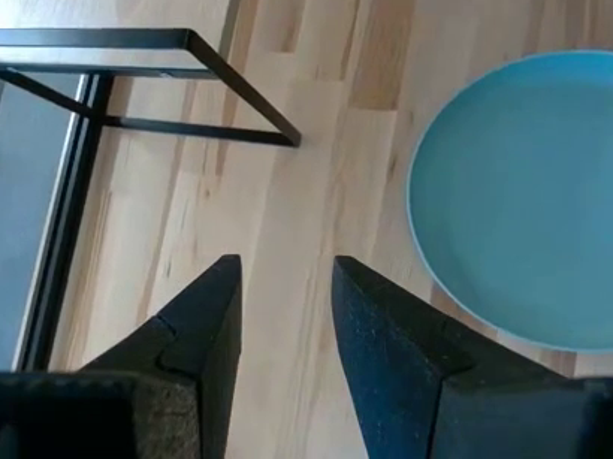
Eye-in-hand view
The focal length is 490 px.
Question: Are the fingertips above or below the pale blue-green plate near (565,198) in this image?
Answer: In the image, the fingertips are below the pale blue-green plate near (565,198).

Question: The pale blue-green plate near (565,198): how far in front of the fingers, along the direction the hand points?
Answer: Something like 7.7in.

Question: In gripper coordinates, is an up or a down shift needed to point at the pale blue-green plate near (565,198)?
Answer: It's down in the gripper's frame.

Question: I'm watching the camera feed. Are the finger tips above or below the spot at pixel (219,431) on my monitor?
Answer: In the image, the finger tips are above the spot at pixel (219,431).

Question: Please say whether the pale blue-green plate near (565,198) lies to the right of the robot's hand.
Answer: yes

